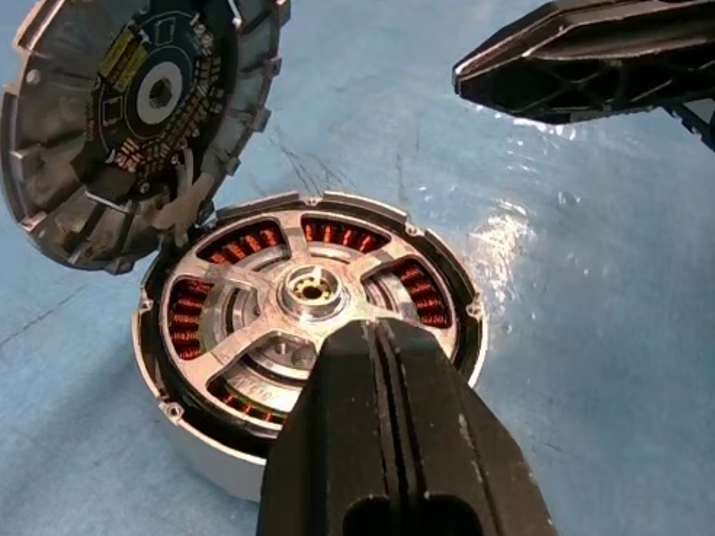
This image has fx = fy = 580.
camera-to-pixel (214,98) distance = 15 cm
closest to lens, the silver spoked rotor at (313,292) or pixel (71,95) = pixel (71,95)
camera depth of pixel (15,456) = 14 cm
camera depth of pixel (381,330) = 10 cm
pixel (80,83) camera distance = 10 cm
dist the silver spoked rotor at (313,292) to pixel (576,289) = 10 cm
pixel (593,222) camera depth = 23 cm
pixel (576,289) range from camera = 20 cm
